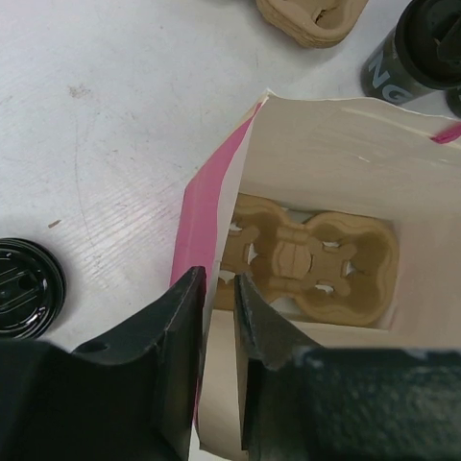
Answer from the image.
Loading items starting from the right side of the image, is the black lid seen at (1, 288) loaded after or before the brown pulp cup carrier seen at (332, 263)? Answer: after
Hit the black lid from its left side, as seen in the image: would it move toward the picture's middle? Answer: yes
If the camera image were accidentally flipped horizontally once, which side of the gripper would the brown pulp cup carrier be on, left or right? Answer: left
